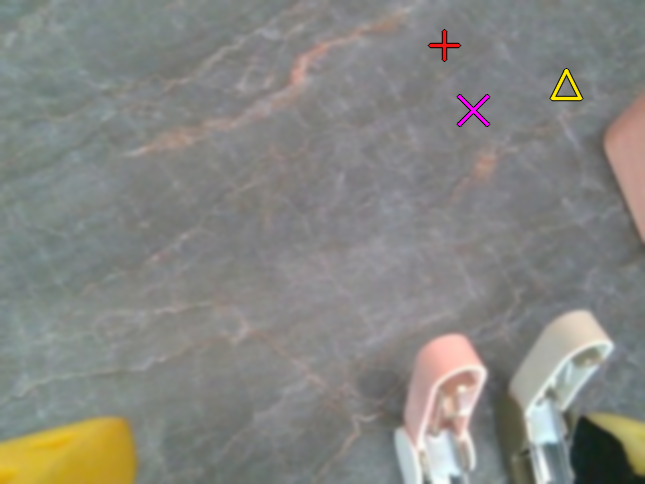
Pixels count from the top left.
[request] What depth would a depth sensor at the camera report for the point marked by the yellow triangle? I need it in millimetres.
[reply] 299 mm
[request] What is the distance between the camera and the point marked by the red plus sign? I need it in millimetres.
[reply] 294 mm
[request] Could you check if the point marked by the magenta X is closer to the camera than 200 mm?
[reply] no
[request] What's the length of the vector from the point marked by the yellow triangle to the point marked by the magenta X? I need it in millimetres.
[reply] 67 mm
